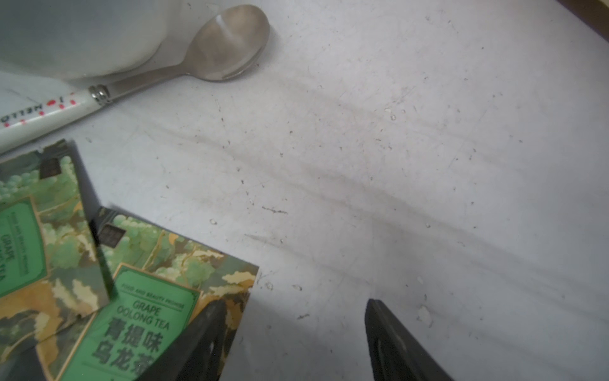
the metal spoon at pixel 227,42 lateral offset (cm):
left 3.9
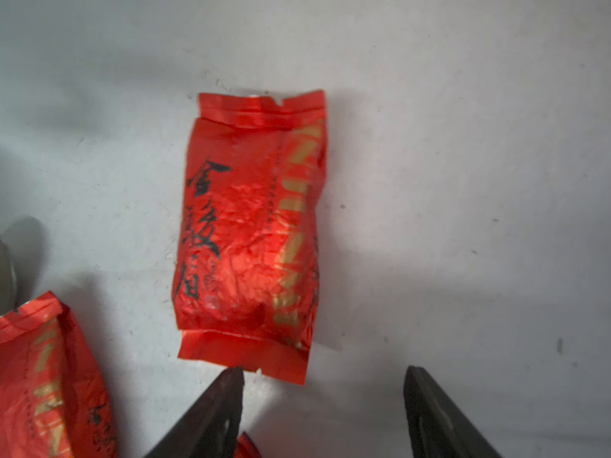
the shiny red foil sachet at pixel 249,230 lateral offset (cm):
left 2.4
